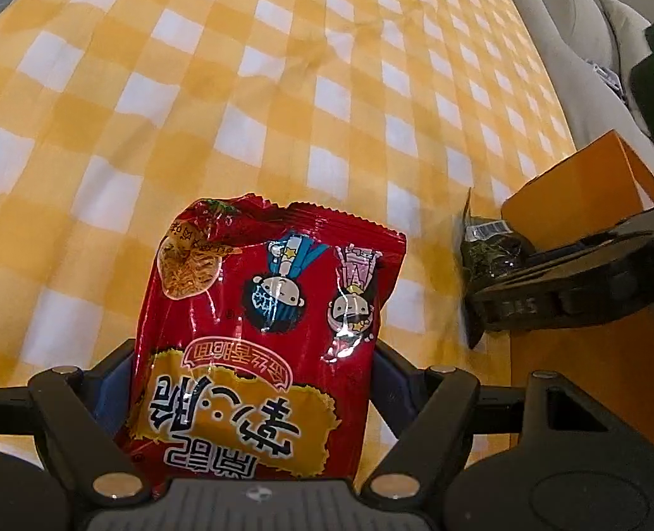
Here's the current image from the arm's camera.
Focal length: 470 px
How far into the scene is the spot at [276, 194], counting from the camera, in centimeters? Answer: 24.1 cm
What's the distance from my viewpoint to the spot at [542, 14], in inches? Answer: 36.7 in
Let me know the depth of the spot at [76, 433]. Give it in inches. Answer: 2.7 in
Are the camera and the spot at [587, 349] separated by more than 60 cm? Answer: no
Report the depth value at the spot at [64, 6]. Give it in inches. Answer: 8.2 in
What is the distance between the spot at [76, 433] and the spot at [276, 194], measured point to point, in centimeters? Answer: 18.5 cm
